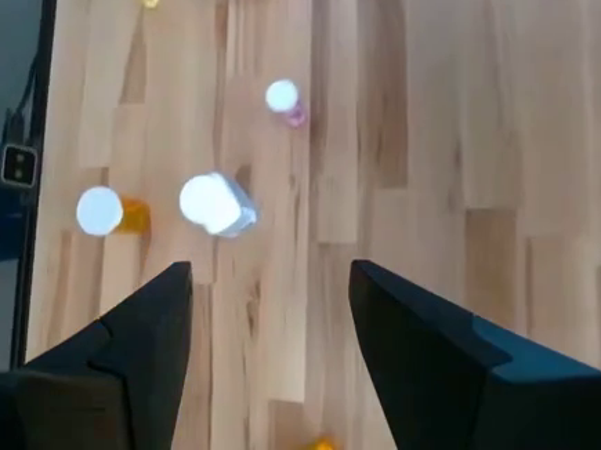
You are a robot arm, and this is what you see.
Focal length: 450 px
To bring the textured white plastic cap near x=98, y=207 horizontally closer to the white bottle near x=218, y=209, is moving it leftward in the image the wrong way?
Answer: yes
In the camera's image, would moving the white bottle near x=218, y=209 straight to the right head it toward the textured white plastic cap near x=98, y=207?
Answer: no
